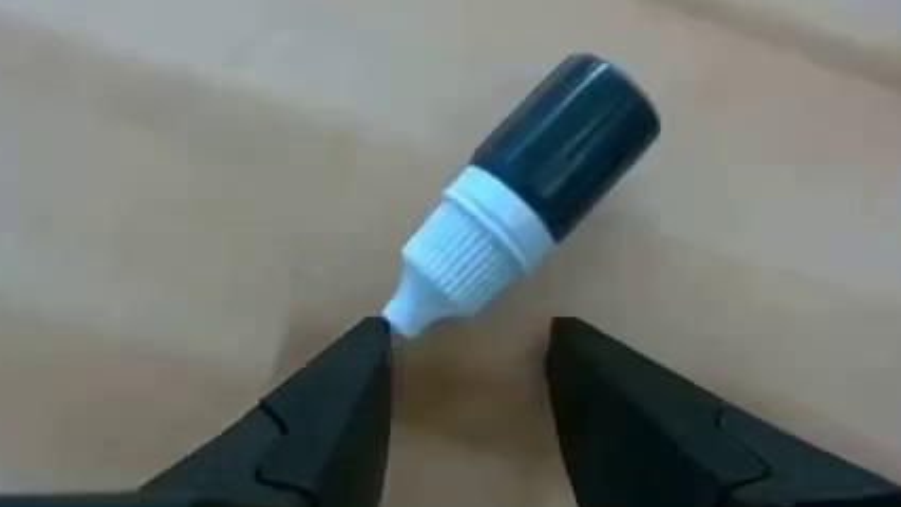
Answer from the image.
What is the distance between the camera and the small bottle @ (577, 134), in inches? 3.2 inches
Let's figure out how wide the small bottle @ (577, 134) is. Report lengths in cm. 1.4 centimetres
